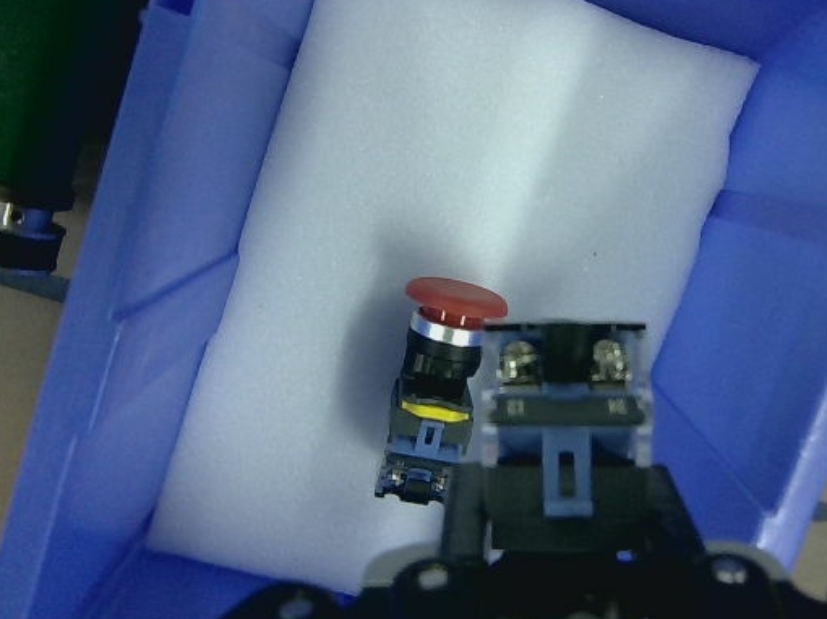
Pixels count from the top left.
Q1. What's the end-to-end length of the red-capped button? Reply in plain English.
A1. A ruler laid along the red-capped button would read about 3.7 centimetres.

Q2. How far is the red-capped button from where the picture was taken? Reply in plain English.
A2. The red-capped button has a depth from the camera of 27.3 centimetres.

